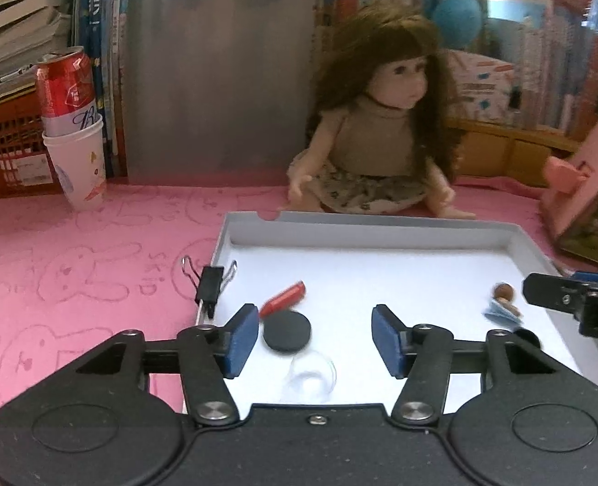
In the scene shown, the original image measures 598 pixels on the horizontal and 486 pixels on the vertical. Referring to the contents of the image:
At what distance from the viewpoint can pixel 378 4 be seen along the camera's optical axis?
285 mm

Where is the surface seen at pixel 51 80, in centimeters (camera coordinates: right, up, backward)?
(-25.0, 15.7, -24.5)

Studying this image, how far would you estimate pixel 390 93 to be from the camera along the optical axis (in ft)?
1.006

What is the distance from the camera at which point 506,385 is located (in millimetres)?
61

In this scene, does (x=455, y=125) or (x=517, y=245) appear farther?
(x=455, y=125)

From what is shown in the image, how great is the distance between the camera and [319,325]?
24.6 centimetres

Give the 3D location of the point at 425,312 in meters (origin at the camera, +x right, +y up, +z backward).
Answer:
(0.102, -0.057, -0.260)

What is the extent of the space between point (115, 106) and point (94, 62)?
65mm

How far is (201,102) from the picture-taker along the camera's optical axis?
0.375 m

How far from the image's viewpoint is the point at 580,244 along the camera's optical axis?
0.315 meters

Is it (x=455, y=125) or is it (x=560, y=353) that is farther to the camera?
(x=455, y=125)

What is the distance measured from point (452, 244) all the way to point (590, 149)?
0.253 metres

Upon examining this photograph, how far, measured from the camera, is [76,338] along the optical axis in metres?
0.213

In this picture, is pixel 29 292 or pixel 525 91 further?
pixel 525 91

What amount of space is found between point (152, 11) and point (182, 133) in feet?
0.528

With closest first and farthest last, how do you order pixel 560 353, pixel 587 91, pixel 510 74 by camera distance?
pixel 560 353 → pixel 510 74 → pixel 587 91

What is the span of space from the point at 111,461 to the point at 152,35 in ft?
1.380

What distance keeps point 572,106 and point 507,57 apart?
0.200m

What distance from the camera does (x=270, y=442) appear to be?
0.175 ft

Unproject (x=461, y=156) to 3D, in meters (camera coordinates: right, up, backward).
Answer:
(0.207, 0.110, -0.393)

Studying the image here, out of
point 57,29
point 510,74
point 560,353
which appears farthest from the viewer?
point 510,74

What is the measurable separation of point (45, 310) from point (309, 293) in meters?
0.229

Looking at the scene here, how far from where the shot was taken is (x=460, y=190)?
44.5 centimetres
